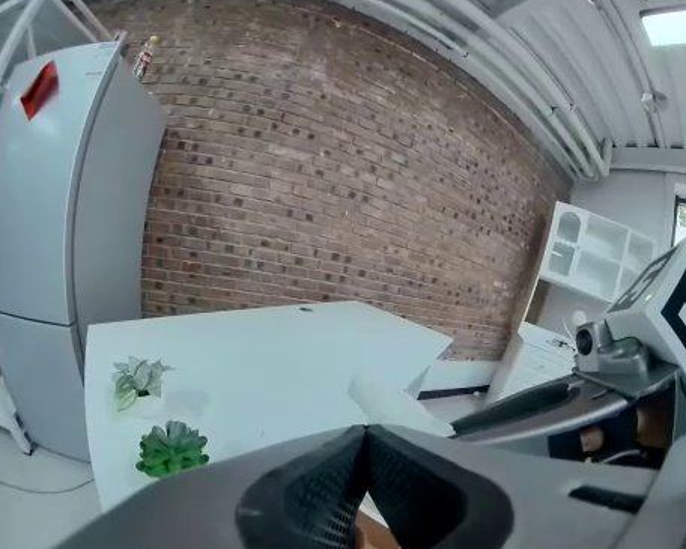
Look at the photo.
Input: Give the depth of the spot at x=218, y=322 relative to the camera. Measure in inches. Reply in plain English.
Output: Relative to the camera, the spot at x=218, y=322 sits at a depth of 25.1 in.
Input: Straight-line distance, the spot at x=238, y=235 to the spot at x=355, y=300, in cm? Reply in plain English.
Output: Between the spot at x=238, y=235 and the spot at x=355, y=300, the distance is 75.3 cm.
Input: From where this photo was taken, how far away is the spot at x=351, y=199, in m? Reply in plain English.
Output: From where the picture was taken, the spot at x=351, y=199 is about 1.271 m away.
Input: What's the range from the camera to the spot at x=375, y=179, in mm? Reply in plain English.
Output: The range from the camera to the spot at x=375, y=179 is 1291 mm.
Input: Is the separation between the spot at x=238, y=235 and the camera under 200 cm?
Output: Yes.
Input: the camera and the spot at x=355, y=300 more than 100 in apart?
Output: No.
